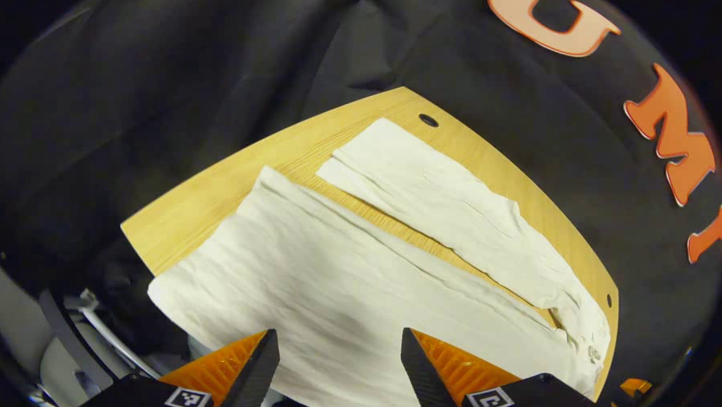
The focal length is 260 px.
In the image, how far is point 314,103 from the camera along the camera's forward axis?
0.74 meters

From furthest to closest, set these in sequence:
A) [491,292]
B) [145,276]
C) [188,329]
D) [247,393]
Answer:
[145,276] → [491,292] → [188,329] → [247,393]

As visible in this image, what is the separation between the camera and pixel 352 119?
1.677ft

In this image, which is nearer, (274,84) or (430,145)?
(430,145)

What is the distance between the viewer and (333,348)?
21.7cm

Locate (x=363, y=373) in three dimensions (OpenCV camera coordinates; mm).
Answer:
(7, 193, 207)

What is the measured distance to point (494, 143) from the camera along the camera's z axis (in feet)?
2.38

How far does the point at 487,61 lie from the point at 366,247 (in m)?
0.66

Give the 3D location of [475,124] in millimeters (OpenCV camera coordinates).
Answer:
(360, -287, 721)

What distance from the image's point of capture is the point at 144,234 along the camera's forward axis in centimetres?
21.2

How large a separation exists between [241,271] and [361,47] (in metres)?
0.70

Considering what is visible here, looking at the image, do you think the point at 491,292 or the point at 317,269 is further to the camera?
the point at 491,292

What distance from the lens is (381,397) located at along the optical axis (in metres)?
0.19

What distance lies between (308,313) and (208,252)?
0.13 m

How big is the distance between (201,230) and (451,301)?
33.0 centimetres

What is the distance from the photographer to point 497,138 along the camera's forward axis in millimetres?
705

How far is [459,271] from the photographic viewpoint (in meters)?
0.34
